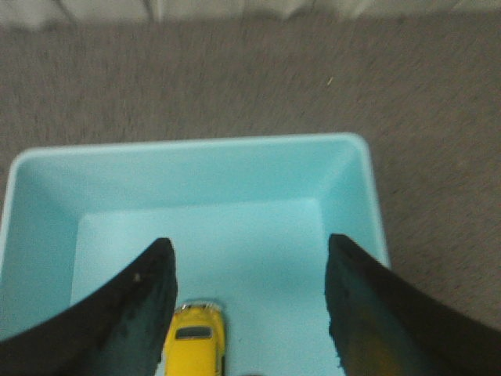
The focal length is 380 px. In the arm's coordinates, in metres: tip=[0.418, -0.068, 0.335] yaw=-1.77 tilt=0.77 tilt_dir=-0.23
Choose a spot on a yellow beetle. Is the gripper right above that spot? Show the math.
Yellow beetle: at (196, 348)
Going straight down, the gripper lands at: (231, 320)
Error right in the picture ≈ -0.025 m
Error up in the picture ≈ -0.020 m
Picture right, in the arm's axes = (cos(yaw), sin(yaw)) = (cos(-1.77), sin(-1.77)) = (-0.198, -0.980)
Picture up, in the arm's axes = (-sin(yaw), cos(yaw)) = (0.980, -0.198)
Move = error right × picture right + error up × picture up = -0.025 × (-0.198, -0.980) + (-0.020) × (0.980, -0.198) = (-0.015, 0.028) m
New position = tip + move = (0.418, -0.068) + (-0.015, 0.028) = (0.403, -0.040) m
Distance to move = √((-0.015)² + 0.028²) = 0.032 m
Lined up (within 0.02 m)? 0.032 ≥ 0.02, so no
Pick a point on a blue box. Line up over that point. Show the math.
Blue box: at (249, 207)
Going straight down, the gripper lands at: (231, 320)
Error right in the picture ≈ 0.012 m
Error up in the picture ≈ 0.093 m
Picture right, in the arm's axes = (cos(yaw), sin(yaw)) = (cos(-1.77), sin(-1.77)) = (-0.198, -0.980)
Picture up, in the arm's axes = (-sin(yaw), cos(yaw)) = (0.980, -0.198)
Move = error right × picture right + error up × picture up = 0.012 × (-0.198, -0.980) + 0.093 × (0.980, -0.198) = (0.089, -0.030) m
New position = tip + move = (0.418, -0.068) + (0.089, -0.030) = (0.507, -0.098) m
Distance to move = √(0.089² + (-0.030)²) = 0.094 m
Lined up already (within 0.02 m)? 0.094 ≥ 0.02, so no
